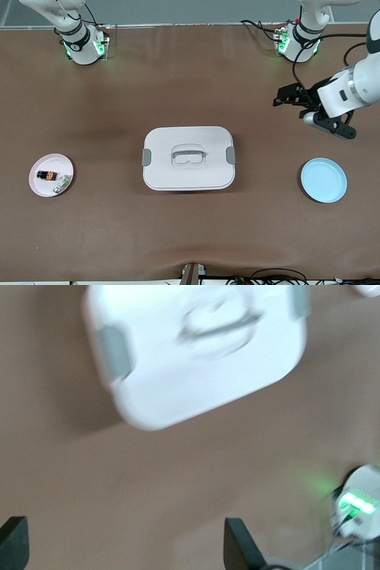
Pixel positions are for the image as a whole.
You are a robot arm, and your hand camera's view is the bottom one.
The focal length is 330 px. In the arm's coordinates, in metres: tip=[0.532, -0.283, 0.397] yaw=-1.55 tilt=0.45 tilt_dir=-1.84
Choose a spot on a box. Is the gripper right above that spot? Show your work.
Box: at (201, 317)
Going straight down, the gripper lands at: (31, 402)
Offset right in the image ≈ 0.210 m
Offset up in the image ≈ 0.123 m
Image right, in the arm's axes = (cos(yaw), sin(yaw)) = (cos(-1.55), sin(-1.55)) = (0.021, -1.000)
Image up, in the arm's axes = (-sin(yaw), cos(yaw)) = (1.000, 0.021)
Move = offset right × image right + offset up × image up = 0.210 × (0.021, -1.000) + 0.123 × (1.000, 0.021) = (0.127, -0.207) m
Target = tip + move = (0.532, -0.283) + (0.127, -0.207) = (0.659, -0.490) m
Length of the move = √(0.127² + (-0.207)²) = 0.243 m
Lined up (within 0.02 m)? 0.243 ≥ 0.02, so no
